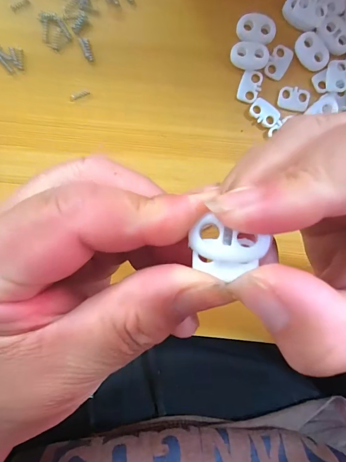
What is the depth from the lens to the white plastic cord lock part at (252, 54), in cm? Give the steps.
Opposite edges: (230, 56), (269, 56)
Actual size parallel to the image plane ≈ 2.3 cm
Apparent size = 269 − 230 = 39 px
Focal length ≈ 320 px
Distance = focal length × actual size ÷ apparent size = 320 × 2.3 ÷ 39 = 18.9 cm
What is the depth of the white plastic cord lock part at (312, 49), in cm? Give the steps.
Opposite edges: (300, 35), (322, 69)
Actual size parallel to the image plane ≈ 2.4 cm
Apparent size = √((322 − 300)² + (69 − 35)²) = 40 px
Distance = focal length × actual size ÷ apparent size = 320 × 2.4 ÷ 40 = 19.2 cm
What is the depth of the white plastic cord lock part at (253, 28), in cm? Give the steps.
Opposite edges: (236, 28), (276, 28)
Actual size parallel to the image plane ≈ 2.3 cm
Apparent size = 276 − 236 = 40 px
Distance = focal length × actual size ÷ apparent size = 320 × 2.3 ÷ 40 = 18.4 cm
